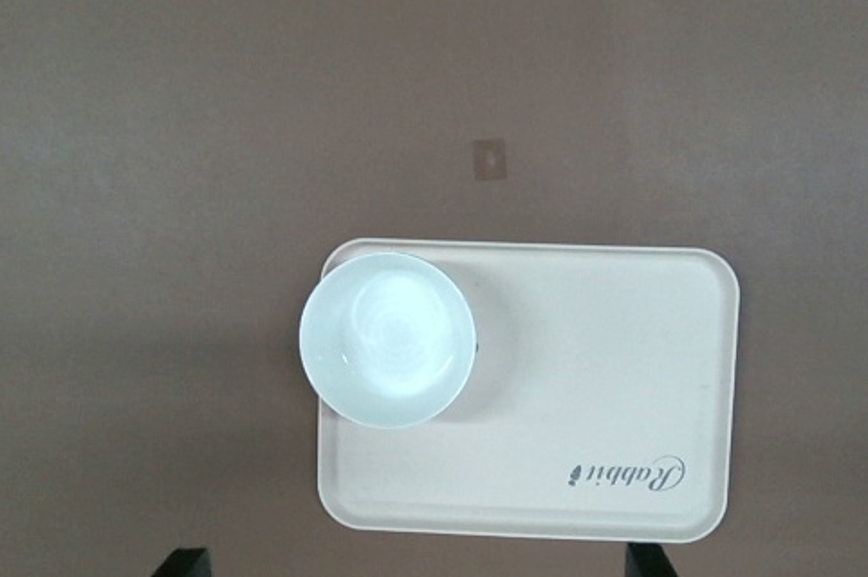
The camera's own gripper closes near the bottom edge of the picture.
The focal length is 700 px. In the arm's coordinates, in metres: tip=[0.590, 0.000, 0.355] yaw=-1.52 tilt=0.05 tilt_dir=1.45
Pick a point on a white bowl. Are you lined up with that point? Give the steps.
White bowl: at (385, 323)
Where the gripper would land: (476, 346)
Error right in the picture ≈ -0.066 m
Error up in the picture ≈ 0.015 m
Picture right, in the arm's axes = (cos(yaw), sin(yaw)) = (cos(-1.52), sin(-1.52)) = (0.051, -0.999)
Picture up, in the arm's axes = (-sin(yaw), cos(yaw)) = (0.999, 0.051)
Move = error right · picture right + error up · picture up = -0.066 · (0.051, -0.999) + 0.015 · (0.999, 0.051) = (0.012, 0.067) m
Target = tip + move = (0.590, 0.000) + (0.012, 0.067) = (0.602, 0.067) m
Length of the move = √(0.012² + 0.067²) = 0.068 m
Lined up (within 0.02 m)? 0.068 ≥ 0.02, so no
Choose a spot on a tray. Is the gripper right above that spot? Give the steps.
Tray: at (587, 430)
Where the gripper would land: (476, 346)
Error right in the picture ≈ 0.081 m
Error up in the picture ≈ -0.068 m
Picture right, in the arm's axes = (cos(yaw), sin(yaw)) = (cos(-1.52), sin(-1.52)) = (0.051, -0.999)
Picture up, in the arm's axes = (-sin(yaw), cos(yaw)) = (0.999, 0.051)
Move = error right · picture right + error up · picture up = 0.081 · (0.051, -0.999) + (-0.068) · (0.999, 0.051) = (-0.064, -0.084) m
Target = tip + move = (0.590, 0.000) + (-0.064, -0.084) = (0.526, -0.084) m
Length of the move = √((-0.064)² + (-0.084)²) = 0.106 m
Lined up (within 0.02 m)? 0.106 ≥ 0.02, so no
